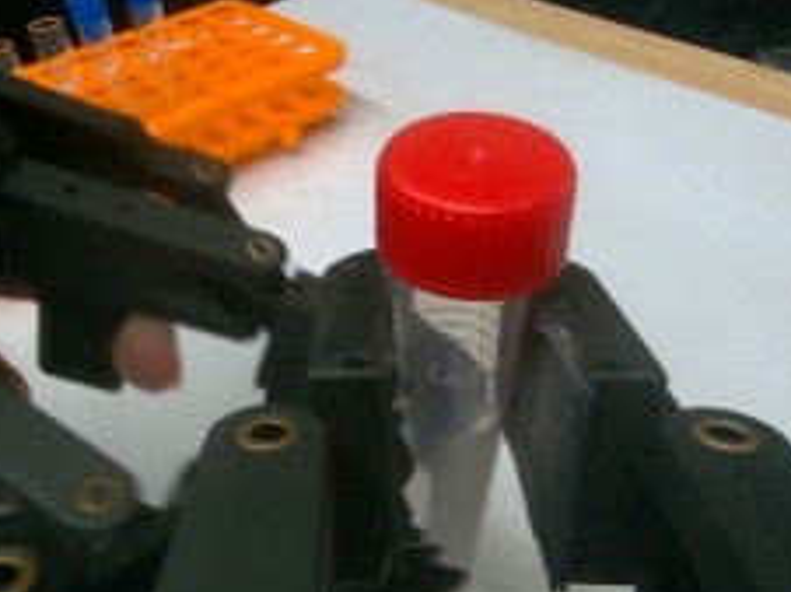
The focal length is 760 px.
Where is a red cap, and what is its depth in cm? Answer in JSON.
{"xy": [477, 176], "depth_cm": 7.2}
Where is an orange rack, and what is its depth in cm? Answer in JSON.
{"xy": [215, 75], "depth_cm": 41.6}
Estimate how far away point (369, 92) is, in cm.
48.8
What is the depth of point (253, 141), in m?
0.415
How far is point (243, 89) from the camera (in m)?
0.403
